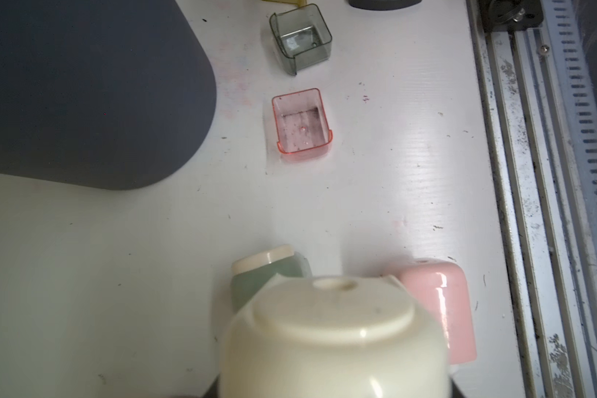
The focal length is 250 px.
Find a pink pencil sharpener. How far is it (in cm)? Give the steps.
Location: (305, 135)
Edges: (294, 92), (309, 159)
Span in pixels = sqrt((309 - 294)^2 + (159 - 92)^2) = 69 px
Physical span: about 7.5 cm
Depth = focal length * physical span / span in pixels = 250 * 7.5 / 69 = 27.2 cm
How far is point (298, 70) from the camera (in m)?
0.280
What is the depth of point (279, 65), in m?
0.286
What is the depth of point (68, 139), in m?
0.156
